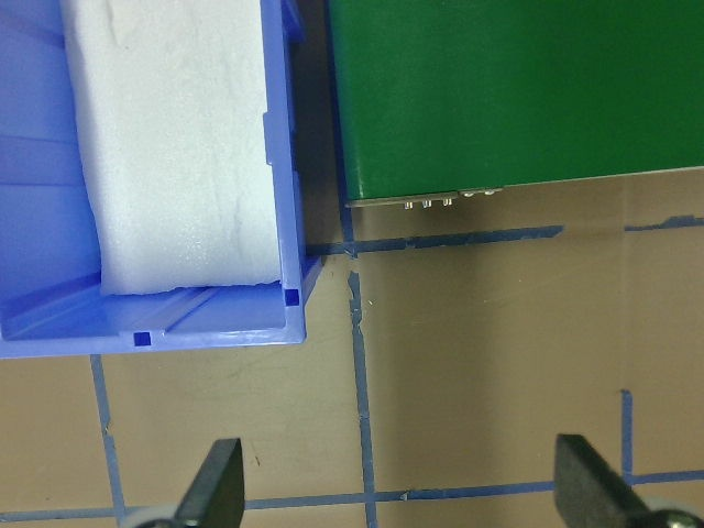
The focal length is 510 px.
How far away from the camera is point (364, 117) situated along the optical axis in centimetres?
35.5

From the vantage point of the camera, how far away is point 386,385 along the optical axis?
1.520 feet

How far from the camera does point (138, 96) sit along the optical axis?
396mm

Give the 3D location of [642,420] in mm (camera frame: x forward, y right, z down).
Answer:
(465, 263, 141)

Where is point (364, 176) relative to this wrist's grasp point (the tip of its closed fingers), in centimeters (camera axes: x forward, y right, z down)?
(20.1, -0.6, -12.1)

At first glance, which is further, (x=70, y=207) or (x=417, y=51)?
(x=70, y=207)

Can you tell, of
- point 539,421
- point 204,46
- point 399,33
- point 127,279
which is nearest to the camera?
point 399,33

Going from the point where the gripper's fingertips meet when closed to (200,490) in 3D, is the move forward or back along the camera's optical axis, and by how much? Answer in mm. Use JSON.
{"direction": "back", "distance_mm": 43}

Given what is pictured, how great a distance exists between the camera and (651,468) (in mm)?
472

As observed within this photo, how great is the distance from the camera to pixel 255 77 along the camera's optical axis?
15.44 inches

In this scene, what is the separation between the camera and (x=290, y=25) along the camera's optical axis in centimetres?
36.9

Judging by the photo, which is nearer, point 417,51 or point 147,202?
point 417,51

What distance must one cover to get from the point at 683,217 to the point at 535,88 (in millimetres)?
196

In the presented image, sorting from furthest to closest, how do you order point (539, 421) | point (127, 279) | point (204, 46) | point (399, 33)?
1. point (539, 421)
2. point (127, 279)
3. point (204, 46)
4. point (399, 33)

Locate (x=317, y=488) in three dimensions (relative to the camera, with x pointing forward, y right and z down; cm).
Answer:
(48.1, -3.5, 21.0)

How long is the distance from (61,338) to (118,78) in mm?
204

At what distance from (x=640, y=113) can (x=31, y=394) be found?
1.826ft

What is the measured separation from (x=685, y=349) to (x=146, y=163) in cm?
48.7

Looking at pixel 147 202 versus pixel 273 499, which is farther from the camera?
pixel 273 499

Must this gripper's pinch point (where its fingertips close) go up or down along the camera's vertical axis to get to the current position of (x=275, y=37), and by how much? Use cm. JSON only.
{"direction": "up", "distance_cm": 18.5}

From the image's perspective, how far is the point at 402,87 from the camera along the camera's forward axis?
1.155 ft

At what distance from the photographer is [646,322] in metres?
0.45

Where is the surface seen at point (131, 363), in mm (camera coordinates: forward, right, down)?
(464, -203, 89)

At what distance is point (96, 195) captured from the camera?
0.41 metres

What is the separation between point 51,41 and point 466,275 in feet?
1.23

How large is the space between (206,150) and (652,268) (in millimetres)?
389

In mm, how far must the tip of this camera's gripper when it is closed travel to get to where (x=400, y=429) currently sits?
324
